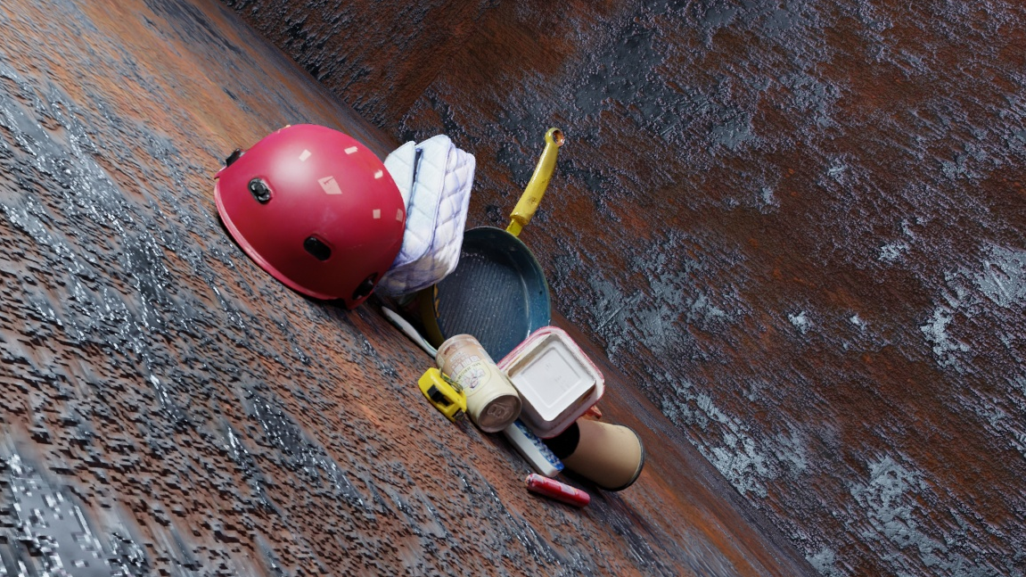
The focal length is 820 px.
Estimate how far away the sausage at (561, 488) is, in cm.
90.2
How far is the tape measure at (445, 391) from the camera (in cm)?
86.2
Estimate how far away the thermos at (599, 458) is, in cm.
107.6
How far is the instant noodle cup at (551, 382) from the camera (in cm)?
97.7
